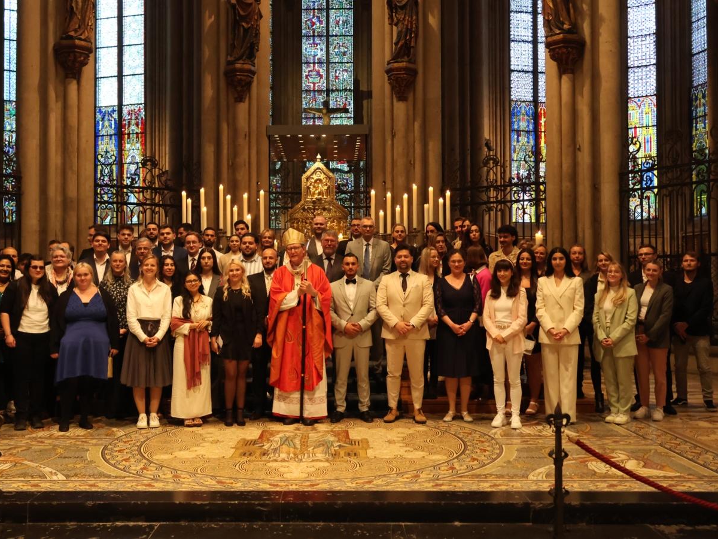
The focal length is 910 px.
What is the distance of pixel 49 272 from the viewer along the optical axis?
9219 mm

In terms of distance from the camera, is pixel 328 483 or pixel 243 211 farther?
pixel 243 211

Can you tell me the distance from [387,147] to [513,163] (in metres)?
7.46

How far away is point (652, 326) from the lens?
358 inches

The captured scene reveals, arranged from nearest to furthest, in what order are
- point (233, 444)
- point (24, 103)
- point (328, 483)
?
point (328, 483)
point (233, 444)
point (24, 103)

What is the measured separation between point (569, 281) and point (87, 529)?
16.9 ft

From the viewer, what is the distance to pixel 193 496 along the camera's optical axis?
587 cm

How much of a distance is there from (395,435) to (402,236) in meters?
2.80

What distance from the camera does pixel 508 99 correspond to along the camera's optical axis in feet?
74.8

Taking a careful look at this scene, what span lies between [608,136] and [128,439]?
29.1 ft

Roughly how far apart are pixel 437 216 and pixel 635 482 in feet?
27.8

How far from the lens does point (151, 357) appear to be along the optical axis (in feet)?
28.3

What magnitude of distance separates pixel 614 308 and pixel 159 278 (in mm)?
4500

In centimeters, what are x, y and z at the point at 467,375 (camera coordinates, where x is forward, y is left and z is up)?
(895, -106, -103)

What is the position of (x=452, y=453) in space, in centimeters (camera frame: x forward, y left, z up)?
(742, -75, -149)

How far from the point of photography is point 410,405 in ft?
30.7

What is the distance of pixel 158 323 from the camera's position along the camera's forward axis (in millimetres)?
8688

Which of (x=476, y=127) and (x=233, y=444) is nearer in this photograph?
(x=233, y=444)

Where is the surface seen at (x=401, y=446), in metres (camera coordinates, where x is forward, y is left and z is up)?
(7.69, -0.36, -1.49)

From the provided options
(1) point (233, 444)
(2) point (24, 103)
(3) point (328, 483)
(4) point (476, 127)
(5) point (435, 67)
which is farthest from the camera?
(4) point (476, 127)

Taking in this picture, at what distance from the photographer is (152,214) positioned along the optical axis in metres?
15.5

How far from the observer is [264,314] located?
29.6 ft

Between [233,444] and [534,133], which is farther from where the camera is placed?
[534,133]
